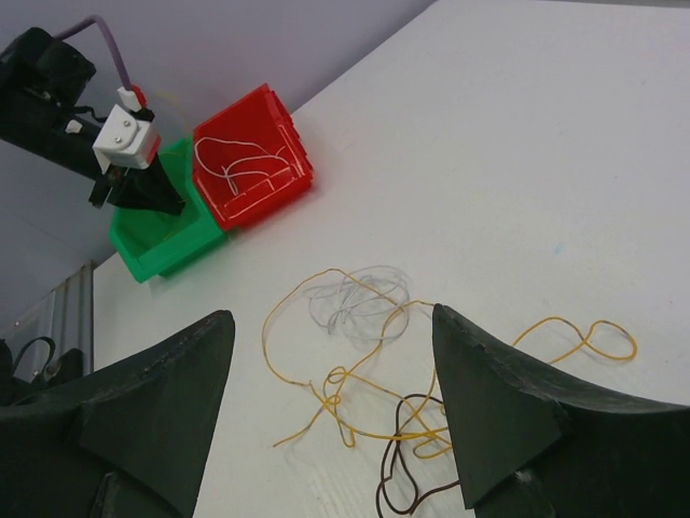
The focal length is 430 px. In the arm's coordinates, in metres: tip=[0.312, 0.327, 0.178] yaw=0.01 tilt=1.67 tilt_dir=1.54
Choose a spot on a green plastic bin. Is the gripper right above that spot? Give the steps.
Green plastic bin: pixel (178, 245)
Going straight down, the gripper lands at: (451, 469)
Error right in the picture ≈ -0.259 m
Error up in the picture ≈ 0.272 m
Picture right, in the arm's axes = (cos(yaw), sin(yaw)) = (cos(0.01), sin(0.01)) = (1.000, 0.010)
Picture up, in the arm's axes = (-sin(yaw), cos(yaw)) = (-0.010, 1.000)
Move = error right × picture right + error up × picture up = -0.259 × (1.000, 0.010) + 0.272 × (-0.010, 1.000) = (-0.262, 0.269) m
Goal = tip + move = (0.312, 0.327) + (-0.262, 0.269) = (0.050, 0.596) m
Distance to move = √((-0.262)² + 0.269²) = 0.376 m
Lined up (within 0.02 m)? 0.376 ≥ 0.02, so no
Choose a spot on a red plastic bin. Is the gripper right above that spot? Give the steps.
Red plastic bin: pixel (281, 178)
Going straight down, the gripper lands at: (451, 469)
Error right in the picture ≈ -0.122 m
Error up in the picture ≈ 0.311 m
Picture right, in the arm's axes = (cos(yaw), sin(yaw)) = (cos(0.01), sin(0.01)) = (1.000, 0.010)
Picture up, in the arm's axes = (-sin(yaw), cos(yaw)) = (-0.010, 1.000)
Move = error right × picture right + error up × picture up = -0.122 × (1.000, 0.010) + 0.311 × (-0.010, 1.000) = (-0.125, 0.310) m
Goal = tip + move = (0.312, 0.327) + (-0.125, 0.310) = (0.187, 0.637) m
Distance to move = √((-0.125)² + 0.310²) = 0.334 m
Lined up (within 0.02 m)? 0.334 ≥ 0.02, so no
